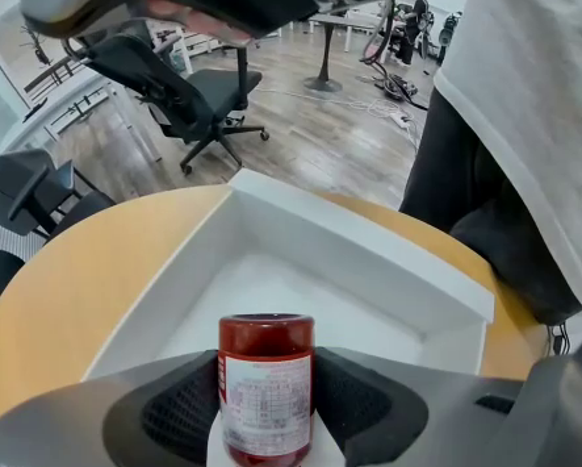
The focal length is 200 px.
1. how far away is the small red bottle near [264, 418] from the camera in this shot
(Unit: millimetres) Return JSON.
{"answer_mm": 57}
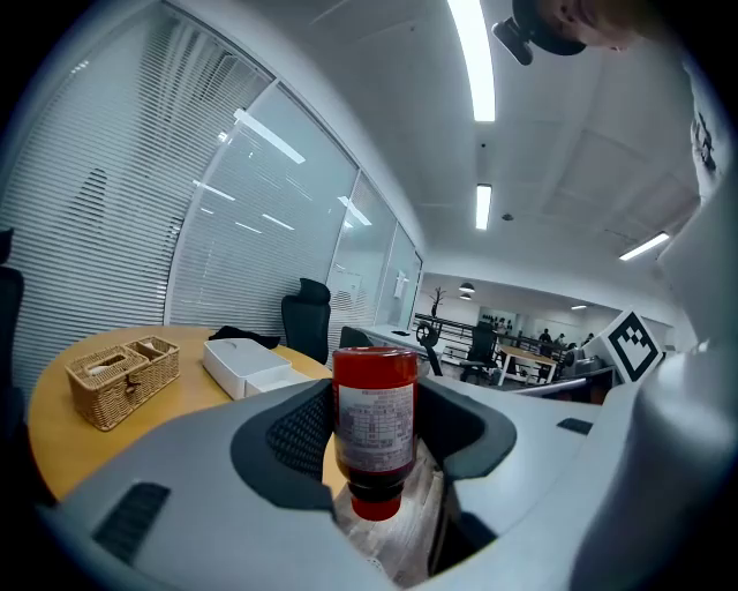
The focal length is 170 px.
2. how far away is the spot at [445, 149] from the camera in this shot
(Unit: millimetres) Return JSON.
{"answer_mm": 1818}
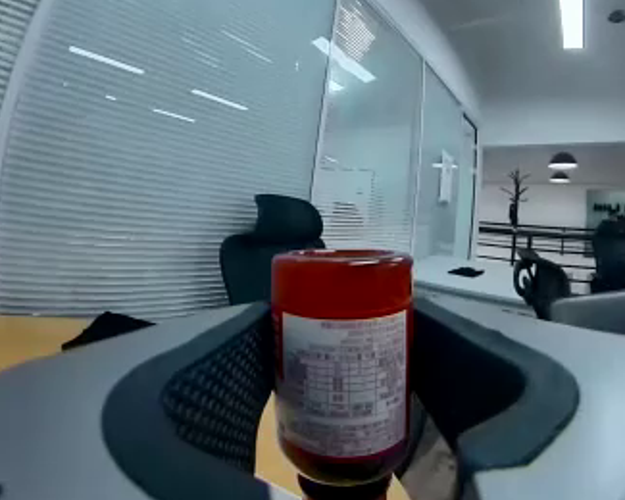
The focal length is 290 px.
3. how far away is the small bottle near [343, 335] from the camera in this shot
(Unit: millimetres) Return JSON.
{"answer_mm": 79}
